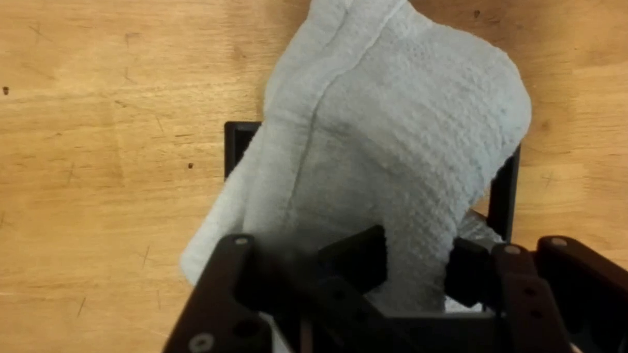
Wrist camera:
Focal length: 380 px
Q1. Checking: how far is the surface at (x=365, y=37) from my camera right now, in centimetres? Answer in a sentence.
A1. The depth at the surface at (x=365, y=37) is 14.9 centimetres.

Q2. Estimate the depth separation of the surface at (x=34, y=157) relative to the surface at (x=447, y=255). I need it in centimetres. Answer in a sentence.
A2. The depth gap between the surface at (x=447, y=255) and the farther surface at (x=34, y=157) is 16.5 centimetres.

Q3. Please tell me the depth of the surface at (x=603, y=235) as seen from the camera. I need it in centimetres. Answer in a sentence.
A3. The z-distance from the camera to the surface at (x=603, y=235) is 32.3 centimetres.

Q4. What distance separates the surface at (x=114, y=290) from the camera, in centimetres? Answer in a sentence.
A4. Measured from the camera, the surface at (x=114, y=290) is 31.4 centimetres away.

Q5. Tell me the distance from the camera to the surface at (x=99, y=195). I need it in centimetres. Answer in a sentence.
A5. The depth of the surface at (x=99, y=195) is 30.2 centimetres.

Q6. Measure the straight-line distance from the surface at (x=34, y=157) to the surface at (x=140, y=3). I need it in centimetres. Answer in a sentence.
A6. The surface at (x=140, y=3) lies at a distance from the surface at (x=34, y=157) of about 14.4 centimetres.

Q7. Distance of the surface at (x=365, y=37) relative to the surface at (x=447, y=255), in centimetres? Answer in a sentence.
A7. Measured in 3D, the distance from the surface at (x=447, y=255) to the surface at (x=365, y=37) is 8.8 centimetres.

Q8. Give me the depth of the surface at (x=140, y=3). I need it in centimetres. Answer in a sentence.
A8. In camera coordinates, the surface at (x=140, y=3) has a depth of 28.1 centimetres.

